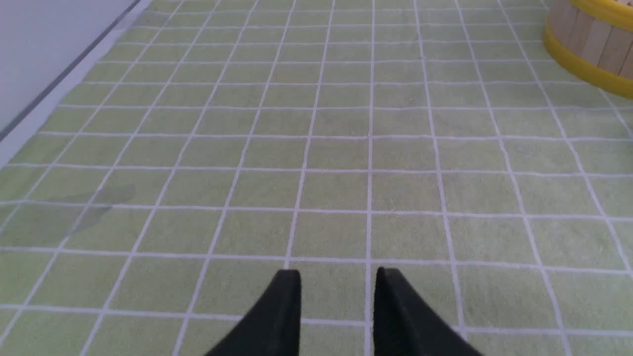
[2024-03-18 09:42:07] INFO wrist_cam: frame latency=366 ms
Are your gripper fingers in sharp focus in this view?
No, the dark fingers at the bottom look blurry.
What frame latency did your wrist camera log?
366 ms
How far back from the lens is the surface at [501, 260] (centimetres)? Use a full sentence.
The camera is separated from the surface at [501, 260] by 25.2 cm.
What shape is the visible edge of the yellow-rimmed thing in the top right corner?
Its visible edge is curved, like part of a circle.
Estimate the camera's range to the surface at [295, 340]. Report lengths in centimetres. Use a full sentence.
The surface at [295, 340] has a depth from the camera of 11.0 cm.
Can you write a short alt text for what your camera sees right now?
Dark gripper fingers reach over a greenish tiled surface with pale grout lines, with a yellow-rimmed object at the top right.
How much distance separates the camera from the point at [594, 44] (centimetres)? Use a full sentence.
The point at [594, 44] sits 35.8 cm from the camera.
